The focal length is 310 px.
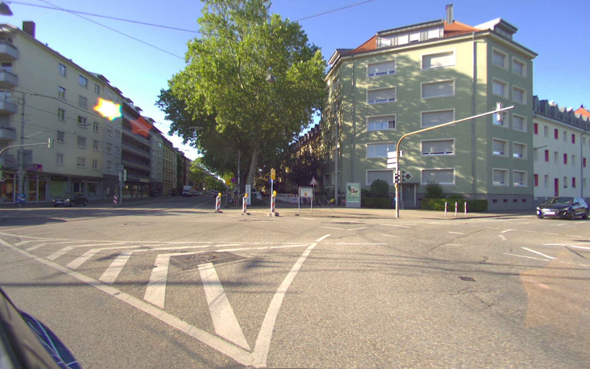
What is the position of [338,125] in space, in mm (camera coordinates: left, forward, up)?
(-4893, 31349, 5738)

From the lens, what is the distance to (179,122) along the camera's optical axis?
3599cm

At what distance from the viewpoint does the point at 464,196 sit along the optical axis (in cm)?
2678

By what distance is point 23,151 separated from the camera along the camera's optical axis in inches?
1159

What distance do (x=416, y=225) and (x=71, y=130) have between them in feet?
145

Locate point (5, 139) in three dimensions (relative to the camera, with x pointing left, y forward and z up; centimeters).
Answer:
(2926, 3147, 439)

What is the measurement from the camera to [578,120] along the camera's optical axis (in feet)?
144

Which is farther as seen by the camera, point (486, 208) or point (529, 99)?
point (529, 99)

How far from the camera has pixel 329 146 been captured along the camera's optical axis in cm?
4047

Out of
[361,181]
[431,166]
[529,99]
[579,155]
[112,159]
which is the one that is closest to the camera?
[361,181]

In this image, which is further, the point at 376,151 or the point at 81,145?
the point at 81,145

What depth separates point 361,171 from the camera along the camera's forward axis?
3388 cm

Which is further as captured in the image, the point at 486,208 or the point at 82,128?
the point at 82,128

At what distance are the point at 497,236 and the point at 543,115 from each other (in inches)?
1435

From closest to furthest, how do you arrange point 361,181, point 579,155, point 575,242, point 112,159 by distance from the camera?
point 575,242 → point 361,181 → point 579,155 → point 112,159

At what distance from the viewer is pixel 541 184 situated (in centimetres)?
3532

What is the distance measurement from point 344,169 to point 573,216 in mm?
19870

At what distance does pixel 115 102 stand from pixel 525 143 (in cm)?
5810

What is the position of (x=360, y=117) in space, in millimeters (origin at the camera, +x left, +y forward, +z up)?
(-7863, 34146, 7104)

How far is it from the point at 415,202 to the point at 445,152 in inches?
225

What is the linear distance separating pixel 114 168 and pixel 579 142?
69269mm

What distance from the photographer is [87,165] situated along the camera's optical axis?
1690 inches

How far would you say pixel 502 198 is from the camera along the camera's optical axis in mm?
30277
